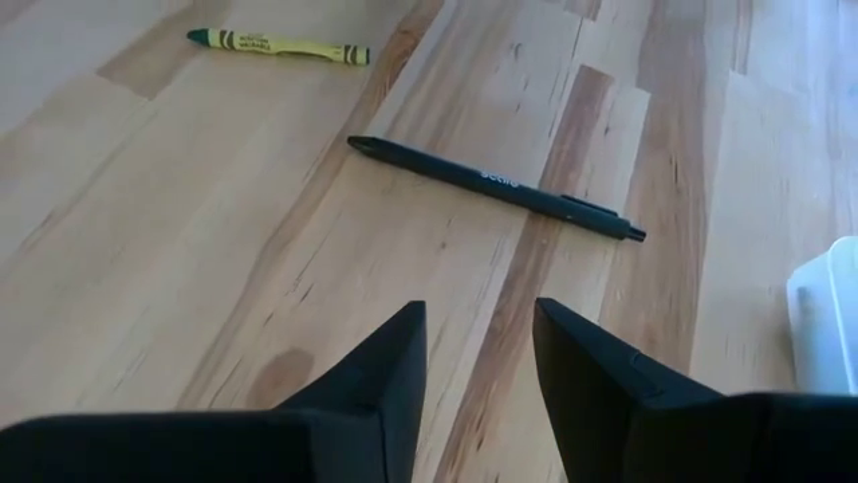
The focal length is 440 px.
Prompt: Work out how far the gripper fingertips are from the black pen. A rough figure will do. Say it as you would aloud.
Response: Four inches.

